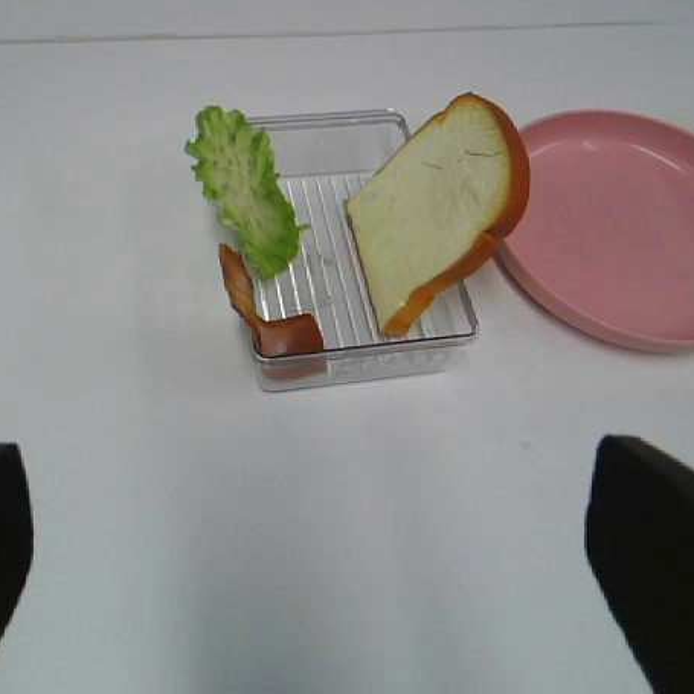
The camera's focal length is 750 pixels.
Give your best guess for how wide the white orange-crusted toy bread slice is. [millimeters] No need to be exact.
About 134 millimeters
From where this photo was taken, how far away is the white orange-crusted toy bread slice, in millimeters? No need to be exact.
About 452 millimeters
